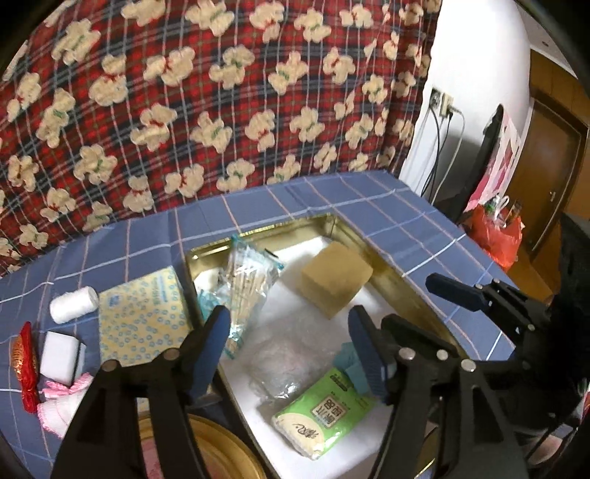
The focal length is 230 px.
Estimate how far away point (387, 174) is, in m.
0.548
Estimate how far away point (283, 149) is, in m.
0.409
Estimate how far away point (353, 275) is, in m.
0.224
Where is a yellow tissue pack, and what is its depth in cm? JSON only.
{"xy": [144, 313], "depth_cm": 15.8}
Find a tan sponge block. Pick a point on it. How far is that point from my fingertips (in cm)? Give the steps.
Where the fingertips would meet: pixel (288, 310), depth: about 13.1 cm
Tan sponge block: pixel (337, 280), depth: about 21.9 cm
Ahead = object depth - fingertip depth = 21.9 - 13.1 = 8.8 cm
Right of the fingertips: about 4.9 cm
Down from the fingertips: about -0.6 cm
Distance = sqrt(ahead^2 + right^2 + down^2) = sqrt(8.8^2 + 4.9^2 + (-0.6)^2) = 10.1 cm
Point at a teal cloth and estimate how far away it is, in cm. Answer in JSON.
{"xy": [349, 359], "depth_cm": 17.1}
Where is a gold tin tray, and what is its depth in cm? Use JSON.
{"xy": [402, 295], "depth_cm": 22.1}
